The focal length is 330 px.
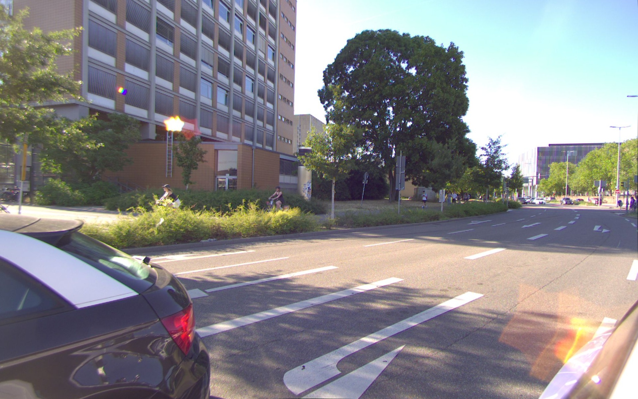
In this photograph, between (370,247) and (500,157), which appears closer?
(370,247)

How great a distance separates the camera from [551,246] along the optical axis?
1015cm

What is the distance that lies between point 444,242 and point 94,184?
23.6 meters

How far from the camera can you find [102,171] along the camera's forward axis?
26.0m

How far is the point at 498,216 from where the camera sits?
25.1 m

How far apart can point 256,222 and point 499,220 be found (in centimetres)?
1690

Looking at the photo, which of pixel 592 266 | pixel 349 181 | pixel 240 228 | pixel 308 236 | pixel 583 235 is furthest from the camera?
pixel 349 181

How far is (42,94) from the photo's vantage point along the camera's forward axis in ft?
26.4

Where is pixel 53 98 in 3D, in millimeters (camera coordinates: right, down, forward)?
(-6879, -2459, 8673)

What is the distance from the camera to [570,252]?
893 cm

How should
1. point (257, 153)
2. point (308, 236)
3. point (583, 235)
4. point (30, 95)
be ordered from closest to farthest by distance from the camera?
1. point (30, 95)
2. point (308, 236)
3. point (583, 235)
4. point (257, 153)

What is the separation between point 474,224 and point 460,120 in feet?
56.6

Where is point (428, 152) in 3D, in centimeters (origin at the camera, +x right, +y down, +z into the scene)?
(1104, -399, 3192)

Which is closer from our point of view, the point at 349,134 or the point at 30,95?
the point at 30,95

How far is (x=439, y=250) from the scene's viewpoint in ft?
30.1

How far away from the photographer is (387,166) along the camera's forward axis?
33.9 m

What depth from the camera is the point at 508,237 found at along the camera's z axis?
12.3 metres

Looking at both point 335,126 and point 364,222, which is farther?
point 364,222

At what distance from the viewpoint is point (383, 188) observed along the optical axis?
46636mm

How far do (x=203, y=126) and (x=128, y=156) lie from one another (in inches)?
646

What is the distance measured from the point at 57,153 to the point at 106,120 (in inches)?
156

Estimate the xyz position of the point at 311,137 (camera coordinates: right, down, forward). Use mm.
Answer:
(-155, -2513, 14773)

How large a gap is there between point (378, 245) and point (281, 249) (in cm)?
302
